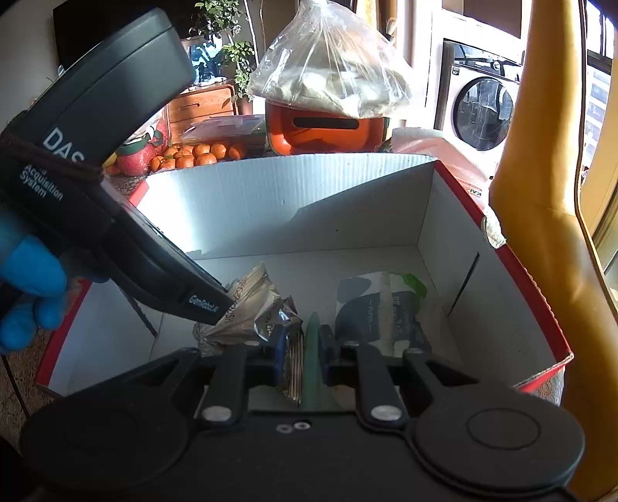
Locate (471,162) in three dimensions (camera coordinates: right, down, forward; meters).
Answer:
(0.182, -0.109, 0.259)

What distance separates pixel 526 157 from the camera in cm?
35.1

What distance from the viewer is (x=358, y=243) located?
0.301m

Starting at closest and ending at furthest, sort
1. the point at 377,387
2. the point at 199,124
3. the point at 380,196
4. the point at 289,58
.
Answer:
the point at 377,387 → the point at 380,196 → the point at 289,58 → the point at 199,124

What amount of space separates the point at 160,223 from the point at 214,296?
0.568 feet

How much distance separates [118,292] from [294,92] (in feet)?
1.053

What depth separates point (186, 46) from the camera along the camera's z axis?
1.366 meters

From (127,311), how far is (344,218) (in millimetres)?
213

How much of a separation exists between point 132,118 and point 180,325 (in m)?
0.199

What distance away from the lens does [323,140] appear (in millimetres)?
424

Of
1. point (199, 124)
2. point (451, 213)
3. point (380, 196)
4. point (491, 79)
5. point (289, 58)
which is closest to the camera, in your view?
point (451, 213)

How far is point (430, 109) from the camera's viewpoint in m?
1.283

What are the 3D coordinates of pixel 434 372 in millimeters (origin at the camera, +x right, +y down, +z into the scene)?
(40, 33, 76)

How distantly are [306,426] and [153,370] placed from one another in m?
0.048

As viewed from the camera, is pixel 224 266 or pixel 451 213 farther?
pixel 224 266

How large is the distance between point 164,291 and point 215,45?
6.446 feet

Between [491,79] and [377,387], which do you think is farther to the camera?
[491,79]

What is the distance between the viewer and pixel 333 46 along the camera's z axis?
302 millimetres

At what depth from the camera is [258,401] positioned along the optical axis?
0.623ft

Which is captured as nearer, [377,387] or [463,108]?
[377,387]

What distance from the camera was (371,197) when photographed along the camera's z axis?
264 mm

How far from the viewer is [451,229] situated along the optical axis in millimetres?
221

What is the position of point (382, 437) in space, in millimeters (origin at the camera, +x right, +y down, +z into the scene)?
(16, 35, 49)
